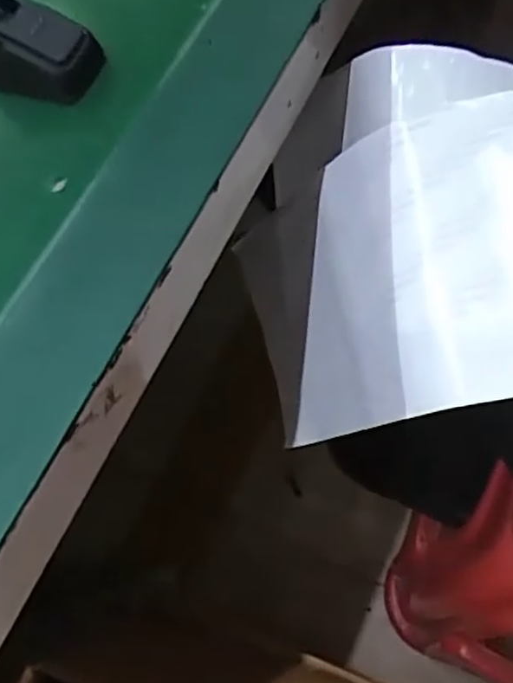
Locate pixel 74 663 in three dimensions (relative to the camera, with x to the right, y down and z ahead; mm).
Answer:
(-150, 267, 579)

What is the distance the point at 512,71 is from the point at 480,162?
61 mm

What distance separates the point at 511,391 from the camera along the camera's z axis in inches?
12.67

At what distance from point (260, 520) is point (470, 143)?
70.8 cm

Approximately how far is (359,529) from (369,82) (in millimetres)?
702

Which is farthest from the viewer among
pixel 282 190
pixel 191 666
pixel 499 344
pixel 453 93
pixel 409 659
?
pixel 409 659

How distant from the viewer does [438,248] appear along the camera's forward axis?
14.12 inches

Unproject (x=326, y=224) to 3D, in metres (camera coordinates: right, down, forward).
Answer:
(0.044, -0.073, 0.419)

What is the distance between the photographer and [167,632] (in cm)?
68.1

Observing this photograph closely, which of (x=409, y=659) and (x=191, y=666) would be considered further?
(x=409, y=659)

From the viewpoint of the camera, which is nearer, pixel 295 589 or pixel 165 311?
pixel 165 311

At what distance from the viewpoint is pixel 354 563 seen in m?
0.94

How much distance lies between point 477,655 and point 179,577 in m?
0.39

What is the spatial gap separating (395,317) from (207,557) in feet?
2.13

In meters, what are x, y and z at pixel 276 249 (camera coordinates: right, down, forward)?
(0.015, -0.067, 0.488)

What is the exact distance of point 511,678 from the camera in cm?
74.5

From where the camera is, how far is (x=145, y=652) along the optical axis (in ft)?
2.07

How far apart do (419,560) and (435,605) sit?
5.4 cm

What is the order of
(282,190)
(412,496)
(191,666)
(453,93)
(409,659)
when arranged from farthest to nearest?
(409,659) > (412,496) > (191,666) > (282,190) > (453,93)

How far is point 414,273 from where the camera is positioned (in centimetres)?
36.4

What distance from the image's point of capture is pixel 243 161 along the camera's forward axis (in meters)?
0.36

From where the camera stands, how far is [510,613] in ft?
1.92
